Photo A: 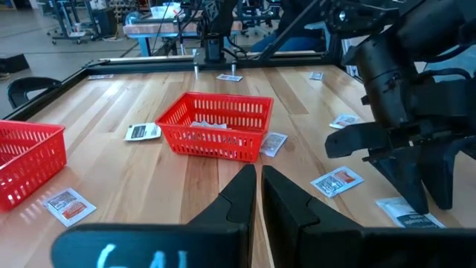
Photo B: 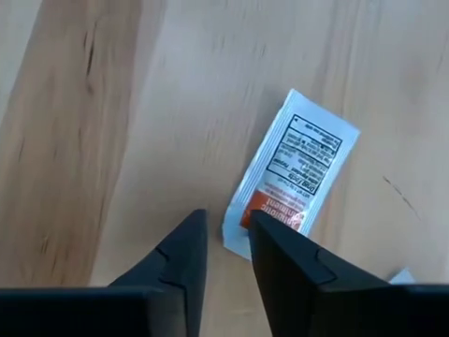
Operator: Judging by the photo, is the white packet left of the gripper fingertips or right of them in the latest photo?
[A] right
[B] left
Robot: A
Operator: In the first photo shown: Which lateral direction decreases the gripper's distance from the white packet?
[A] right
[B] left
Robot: B
